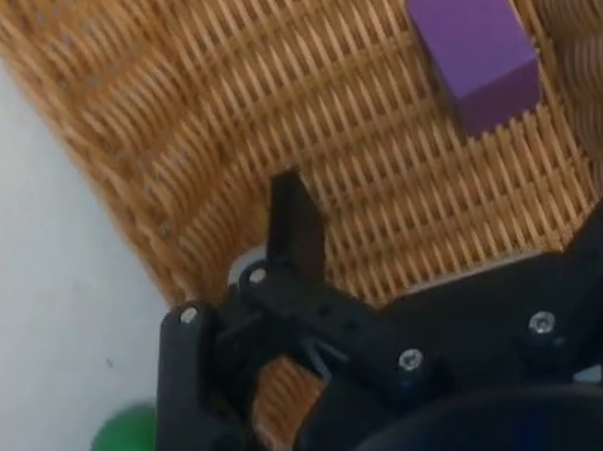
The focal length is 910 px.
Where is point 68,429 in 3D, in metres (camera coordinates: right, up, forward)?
(-0.112, -0.098, 0.440)

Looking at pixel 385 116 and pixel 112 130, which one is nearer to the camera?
pixel 112 130

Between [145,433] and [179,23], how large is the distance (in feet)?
0.596

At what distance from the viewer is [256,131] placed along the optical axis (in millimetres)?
356

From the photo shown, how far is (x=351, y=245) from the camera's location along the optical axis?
376mm

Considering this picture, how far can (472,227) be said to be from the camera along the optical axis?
0.372 metres

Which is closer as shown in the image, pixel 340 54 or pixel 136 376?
pixel 340 54

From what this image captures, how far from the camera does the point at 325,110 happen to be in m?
0.350

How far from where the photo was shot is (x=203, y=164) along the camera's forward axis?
1.144 ft

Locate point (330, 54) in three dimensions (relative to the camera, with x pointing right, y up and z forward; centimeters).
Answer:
(1.1, 6.3, 34.2)

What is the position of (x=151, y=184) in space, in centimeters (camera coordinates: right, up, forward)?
(-5.3, 1.4, 32.4)

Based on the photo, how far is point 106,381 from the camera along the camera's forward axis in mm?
426

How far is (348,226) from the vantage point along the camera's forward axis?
372 mm

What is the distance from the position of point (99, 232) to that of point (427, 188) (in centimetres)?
13.9

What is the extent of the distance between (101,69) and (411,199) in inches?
5.10

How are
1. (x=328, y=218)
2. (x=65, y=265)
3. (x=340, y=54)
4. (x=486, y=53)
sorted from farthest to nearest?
(x=65, y=265), (x=328, y=218), (x=340, y=54), (x=486, y=53)

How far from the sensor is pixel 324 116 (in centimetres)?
35.2

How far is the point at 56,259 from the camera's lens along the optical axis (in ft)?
1.302

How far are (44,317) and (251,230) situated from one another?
11.3cm

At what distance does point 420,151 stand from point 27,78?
0.147 meters

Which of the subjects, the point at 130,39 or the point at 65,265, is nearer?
the point at 130,39

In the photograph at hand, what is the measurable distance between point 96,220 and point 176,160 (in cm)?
6.9

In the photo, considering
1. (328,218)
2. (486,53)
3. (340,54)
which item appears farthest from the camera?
(328,218)
